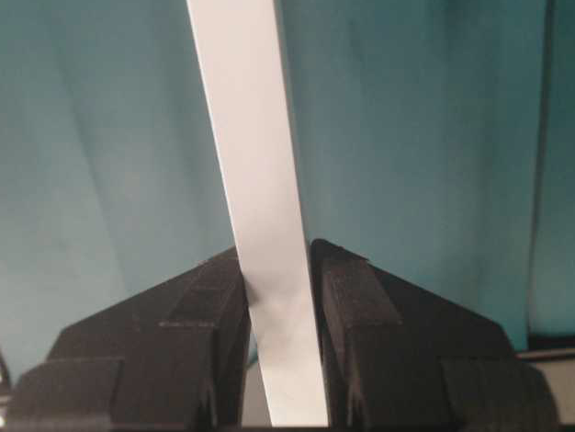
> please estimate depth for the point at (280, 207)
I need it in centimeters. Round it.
roughly 12 cm
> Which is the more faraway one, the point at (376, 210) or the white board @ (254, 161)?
the point at (376, 210)
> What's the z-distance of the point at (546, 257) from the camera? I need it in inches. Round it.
roughly 18 in
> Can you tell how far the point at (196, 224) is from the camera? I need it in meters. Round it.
roughly 0.47 m
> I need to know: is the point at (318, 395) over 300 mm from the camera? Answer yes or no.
no
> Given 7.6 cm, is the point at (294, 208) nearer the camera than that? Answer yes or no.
no
